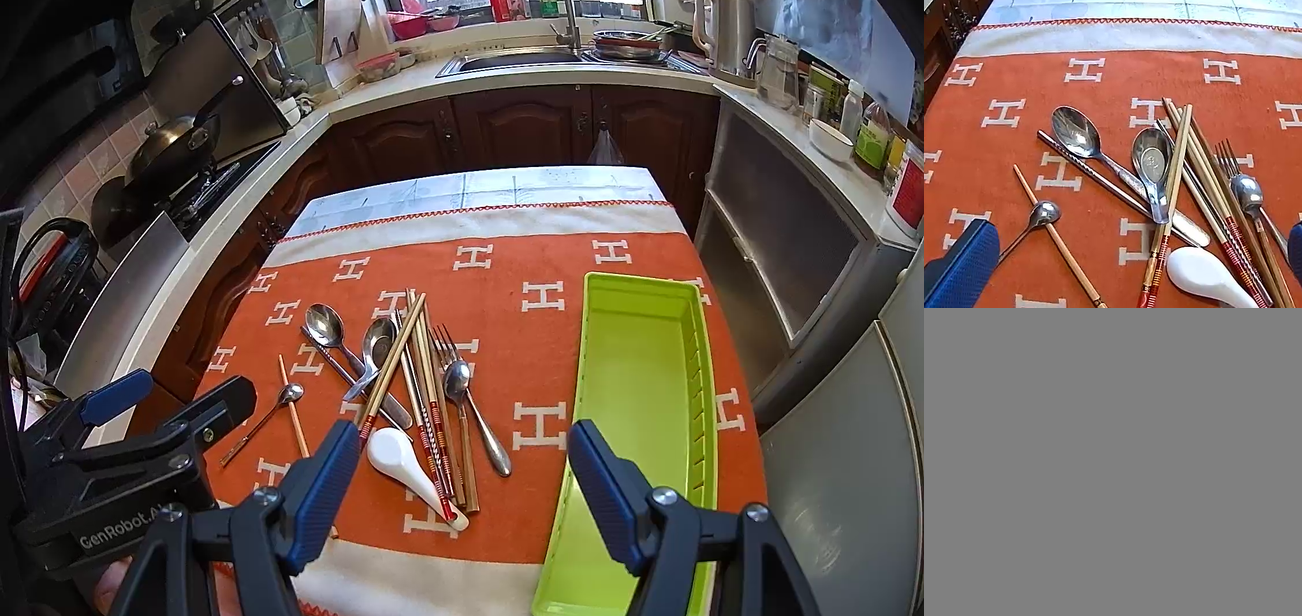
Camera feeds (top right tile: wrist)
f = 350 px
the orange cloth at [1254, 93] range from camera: 15.5 inches
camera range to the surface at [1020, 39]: 18.8 inches
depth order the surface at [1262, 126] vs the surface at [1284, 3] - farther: the surface at [1284, 3]
